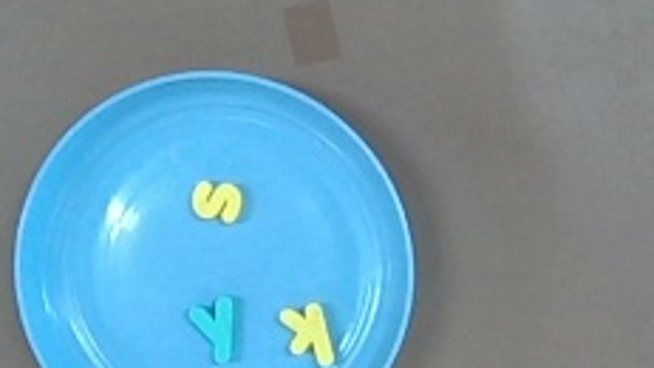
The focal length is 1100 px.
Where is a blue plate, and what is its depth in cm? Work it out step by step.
Location: (131, 256)
Edge pixels: (15, 270), (411, 270)
Span in the image = 411 - 15 = 396 px
Real span ~ 19.7 cm
Depth = focal length * real span / span in the image = 1100 * 19.7 / 396 = 54.7 cm
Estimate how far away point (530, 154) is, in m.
0.56
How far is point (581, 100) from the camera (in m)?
0.56
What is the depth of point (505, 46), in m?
0.56
